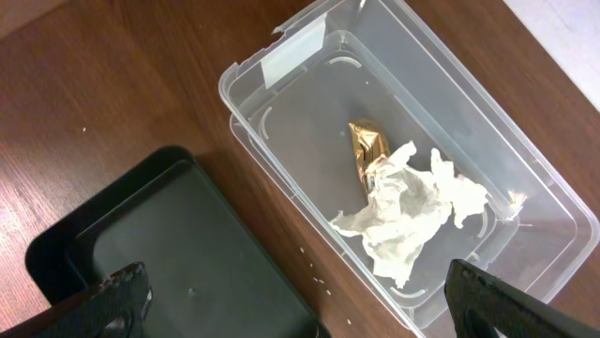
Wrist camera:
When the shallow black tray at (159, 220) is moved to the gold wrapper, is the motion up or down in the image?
Up
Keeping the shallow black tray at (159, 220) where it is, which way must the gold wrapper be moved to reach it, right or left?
Left
